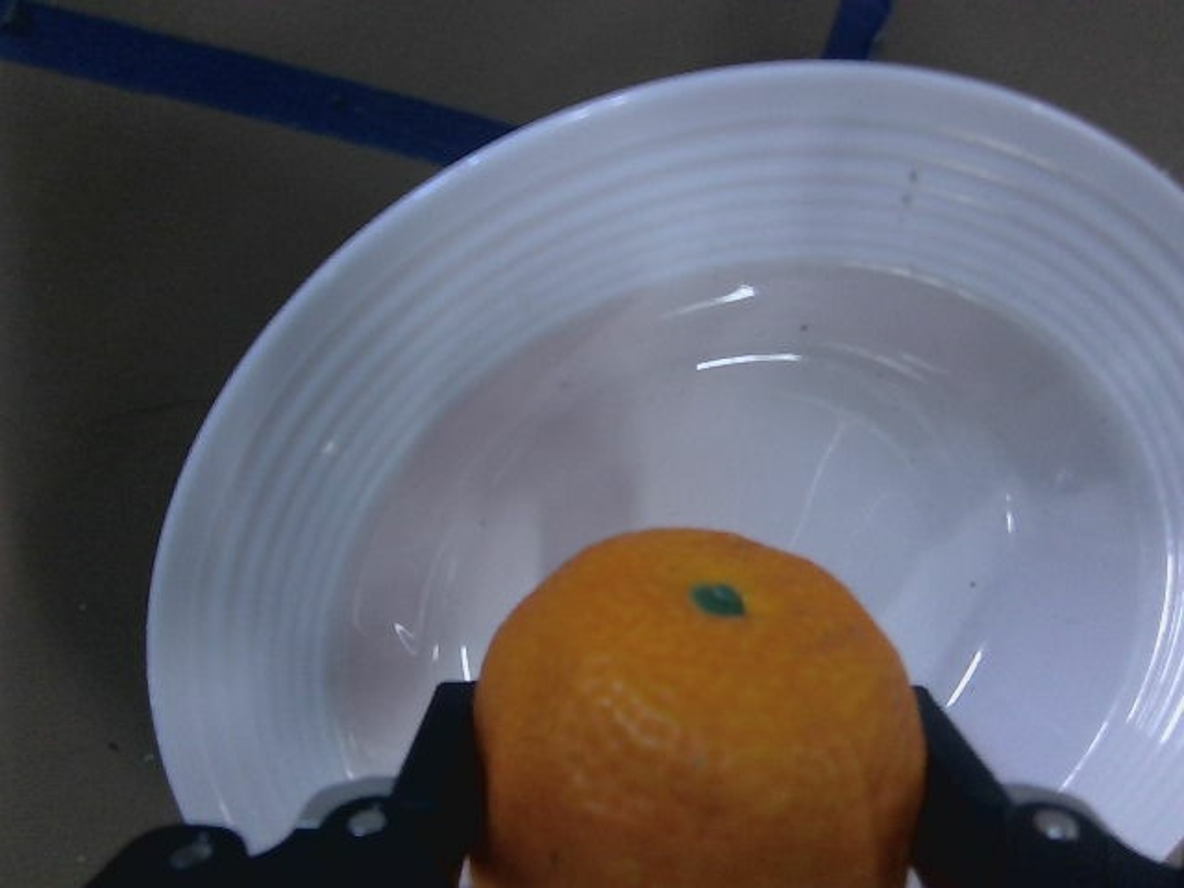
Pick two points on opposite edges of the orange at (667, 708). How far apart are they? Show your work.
Physical size: about 6.4 cm
Endpoints: (476, 708), (914, 708)
Apparent size = 914 - 476 = 438 px
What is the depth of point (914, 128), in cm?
12.7
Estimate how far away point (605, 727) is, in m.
0.11
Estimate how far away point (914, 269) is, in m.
0.14
